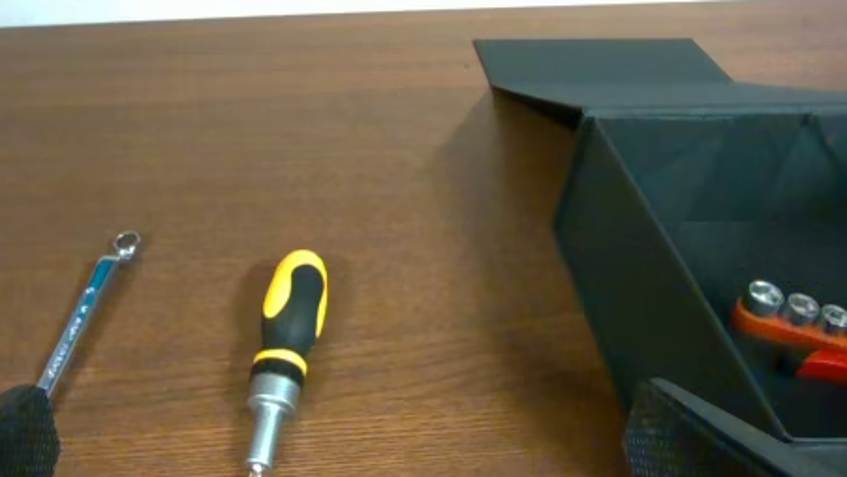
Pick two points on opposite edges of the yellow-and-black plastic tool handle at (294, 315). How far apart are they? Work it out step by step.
Actual size ~ 2.9 cm
Opposite edges: (263, 309), (323, 321)
Apparent size = sqrt((323 - 263)**2 + (321 - 309)**2) = 61 px
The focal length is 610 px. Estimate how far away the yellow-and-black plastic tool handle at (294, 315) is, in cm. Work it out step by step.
Depth = focal length * actual size / apparent size = 610 * 2.9 / 61 = 29.0 cm
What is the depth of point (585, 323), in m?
0.31
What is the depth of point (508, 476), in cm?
25.3
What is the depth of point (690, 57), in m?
0.53
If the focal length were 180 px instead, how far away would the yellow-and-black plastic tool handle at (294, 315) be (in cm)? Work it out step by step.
Depth = focal length * actual size / apparent size = 180 * 2.9 / 61 = 8.6 cm
